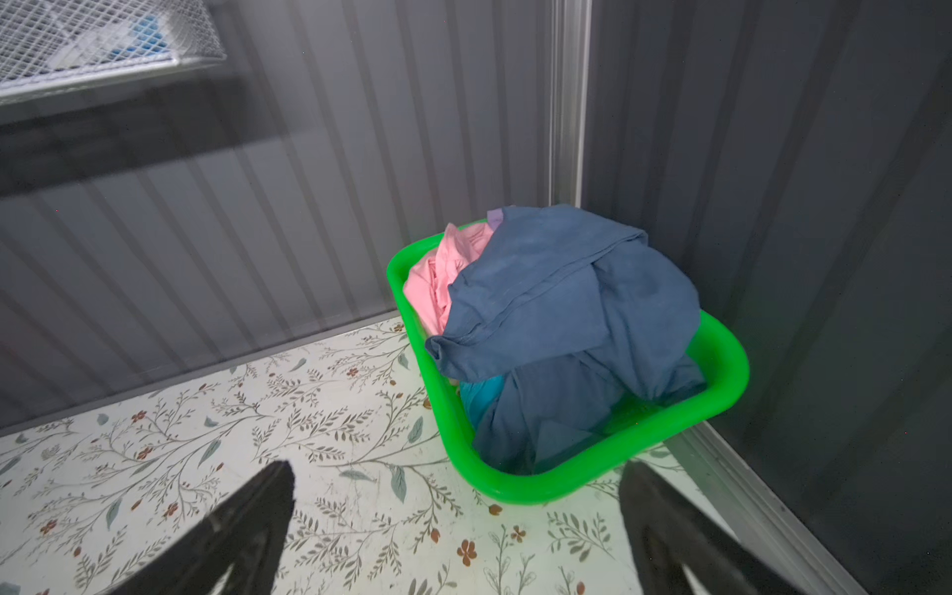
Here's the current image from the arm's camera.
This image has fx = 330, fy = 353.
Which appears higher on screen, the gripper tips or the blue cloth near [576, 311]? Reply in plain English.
In the photo, the blue cloth near [576, 311] appears higher than the gripper tips.

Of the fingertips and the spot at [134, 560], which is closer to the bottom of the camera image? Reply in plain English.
The spot at [134, 560] is nearer the bottom of the camera image than the fingertips.

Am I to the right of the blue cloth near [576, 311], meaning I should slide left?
No.

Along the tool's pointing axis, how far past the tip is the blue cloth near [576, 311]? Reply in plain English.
0.225 metres more.

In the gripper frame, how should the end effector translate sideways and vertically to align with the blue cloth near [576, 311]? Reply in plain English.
It's 0.120 metres to the right and 0.080 metres down in the gripper's frame.

